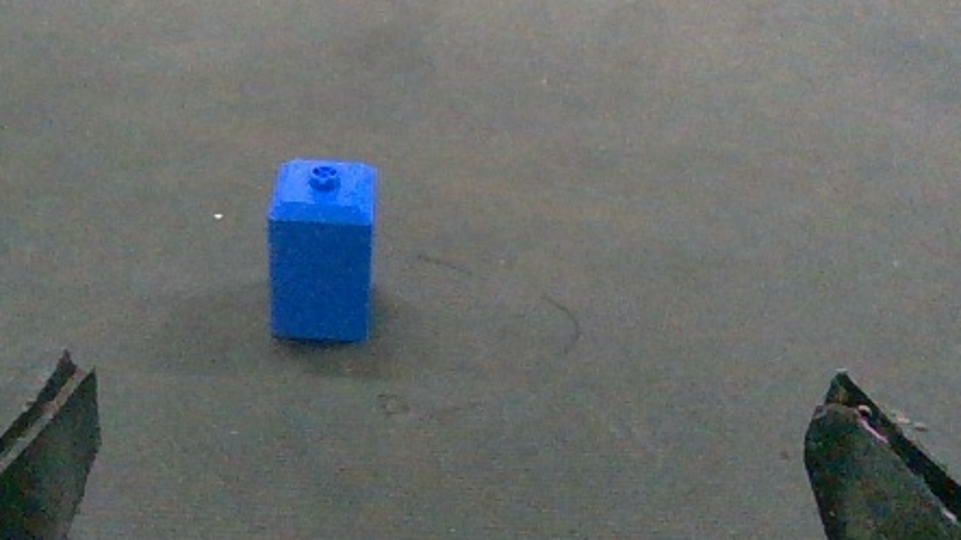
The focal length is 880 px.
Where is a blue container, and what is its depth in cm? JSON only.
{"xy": [322, 198], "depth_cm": 37.2}
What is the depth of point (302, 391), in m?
0.374
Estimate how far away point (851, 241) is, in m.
0.491
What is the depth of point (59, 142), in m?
0.547
